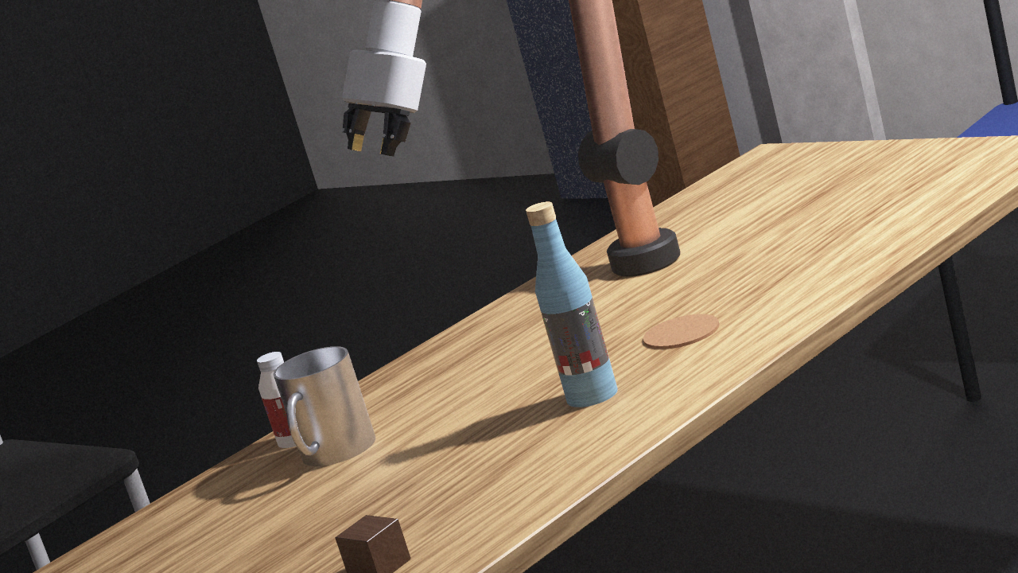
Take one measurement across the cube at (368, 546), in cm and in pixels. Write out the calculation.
Physical size ≈ 6.4 cm
Opposite edges: (341, 556), (403, 535)
Size in the image = √((403 - 341)² + (556 - 535)²) = 65 px
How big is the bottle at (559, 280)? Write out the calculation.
Physical size ≈ 23.7 cm
Opposite edges: (537, 204), (595, 404)
Size in the image = √((595 - 537)² + (404 - 204)²) = 208 px
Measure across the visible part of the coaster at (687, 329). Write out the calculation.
Physical size ≈ 9.2 cm
Opposite edges: (643, 341), (718, 322)
Size in the image = √((718 - 643)² + (341 - 322)²) = 77 px
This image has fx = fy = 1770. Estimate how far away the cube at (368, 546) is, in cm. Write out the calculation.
Depth = focal length × physical size / size in the image = 1770 × 6.4 / 65 = 174.3 cm
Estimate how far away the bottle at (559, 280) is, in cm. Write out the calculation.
Depth = focal length × physical size / size in the image = 1770 × 23.7 / 208 = 201.7 cm
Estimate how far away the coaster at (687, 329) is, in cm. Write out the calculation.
Depth = focal length × physical size / size in the image = 1770 × 9.2 / 77 = 211.5 cm
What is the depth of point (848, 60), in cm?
477.6
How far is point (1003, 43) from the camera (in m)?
3.438
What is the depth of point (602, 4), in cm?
230.4
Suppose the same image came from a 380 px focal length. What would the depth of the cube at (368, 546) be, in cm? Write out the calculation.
Depth = focal length × physical size / size in the image = 380 × 6.4 / 65 = 37.4 cm
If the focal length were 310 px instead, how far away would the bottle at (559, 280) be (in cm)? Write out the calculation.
Depth = focal length × physical size / size in the image = 310 × 23.7 / 208 = 35.3 cm
